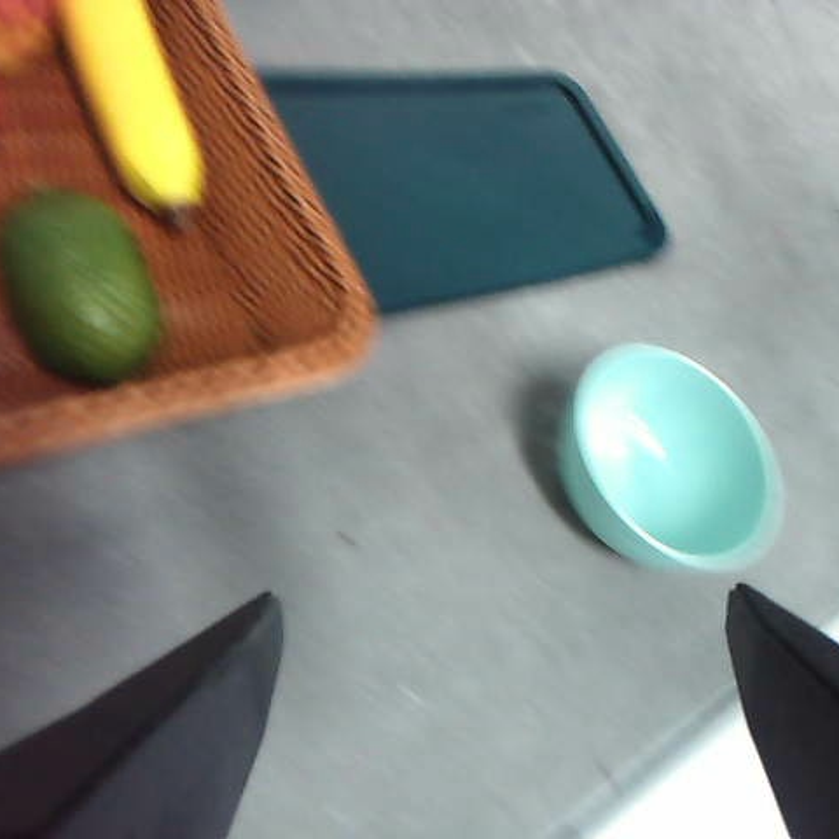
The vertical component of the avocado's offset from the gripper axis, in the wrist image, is 0.013 meters up.
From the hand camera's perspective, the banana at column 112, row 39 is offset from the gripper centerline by 0.107 meters up.
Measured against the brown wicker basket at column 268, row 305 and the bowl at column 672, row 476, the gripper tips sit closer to the brown wicker basket.
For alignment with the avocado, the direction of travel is left.
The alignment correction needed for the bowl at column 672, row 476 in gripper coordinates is 0.094 meters right and 0.119 meters down.
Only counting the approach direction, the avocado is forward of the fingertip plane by 0.189 meters.
